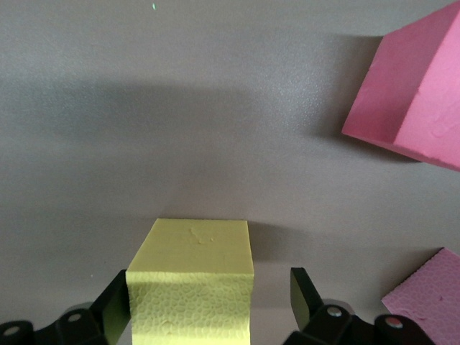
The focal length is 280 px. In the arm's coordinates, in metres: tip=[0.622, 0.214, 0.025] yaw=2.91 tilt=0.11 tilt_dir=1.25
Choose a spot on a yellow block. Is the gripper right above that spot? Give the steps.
Yellow block: at (192, 287)
Spot straight below the gripper: (213, 274)
Error right in the image ≈ -0.006 m
Error up in the image ≈ 0.018 m (measured in the arm's xy plane; from this camera angle, the point appears below the landing spot)
Image right, in the arm's axes = (cos(yaw), sin(yaw)) = (cos(2.91), sin(2.91)) = (-0.973, 0.230)
Image up, in the arm's axes = (-sin(yaw), cos(yaw)) = (-0.230, -0.973)
Move = error right × image right + error up × image up = -0.006 × (-0.973, 0.230) + 0.018 × (-0.230, -0.973) = (0.002, -0.019) m
New position = tip + move = (0.622, 0.214) + (0.002, -0.019) = (0.624, 0.195) m
Distance to move = √(0.002² + (-0.019)²) = 0.019 m
Lined up (within 0.02 m)? 0.019 < 0.02, so yes
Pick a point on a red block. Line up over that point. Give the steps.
Red block: at (410, 93)
Spot straight below the gripper: (213, 274)
Error right in the image ≈ 0.088 m
Error up in the image ≈ 0.101 m
Image right, in the arm's axes = (cos(yaw), sin(yaw)) = (cos(2.91), sin(2.91)) = (-0.973, 0.230)
Image up, in the arm's axes = (-sin(yaw), cos(yaw)) = (-0.230, -0.973)
Move = error right × image right + error up × image up = 0.088 × (-0.973, 0.230) + 0.101 × (-0.230, -0.973) = (-0.109, -0.078) m
New position = tip + move = (0.622, 0.214) + (-0.109, -0.078) = (0.513, 0.136) m
Distance to move = √((-0.109)² + (-0.078)²) = 0.134 m
Lined up before the move (within 0.02 m)? 0.134 ≥ 0.02, so no
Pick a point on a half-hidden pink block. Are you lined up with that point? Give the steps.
Half-hidden pink block: at (430, 295)
Spot straight below the gripper: (213, 274)
Error right in the image ≈ 0.141 m
Error up in the image ≈ -0.024 m
Image right, in the arm's axes = (cos(yaw), sin(yaw)) = (cos(2.91), sin(2.91)) = (-0.973, 0.230)
Image up, in the arm's axes = (-sin(yaw), cos(yaw)) = (-0.230, -0.973)
Move = error right × image right + error up × image up = 0.141 × (-0.973, 0.230) + (-0.024) × (-0.230, -0.973) = (-0.132, 0.056) m
New position = tip + move = (0.622, 0.214) + (-0.132, 0.056) = (0.490, 0.270) m
Distance to move = √((-0.132)² + 0.056²) = 0.143 m
Lined up (within 0.02 m)? 0.143 ≥ 0.02, so no
